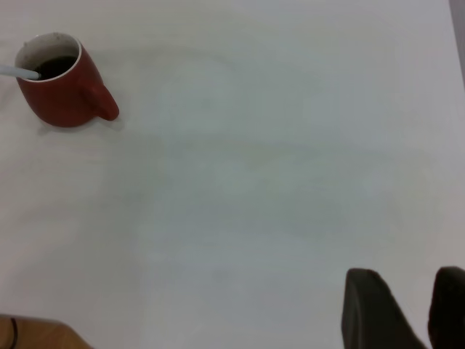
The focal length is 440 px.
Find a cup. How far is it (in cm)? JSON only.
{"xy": [62, 97], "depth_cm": 52.5}
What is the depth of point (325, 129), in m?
0.572
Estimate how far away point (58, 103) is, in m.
0.532
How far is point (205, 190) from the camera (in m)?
0.531
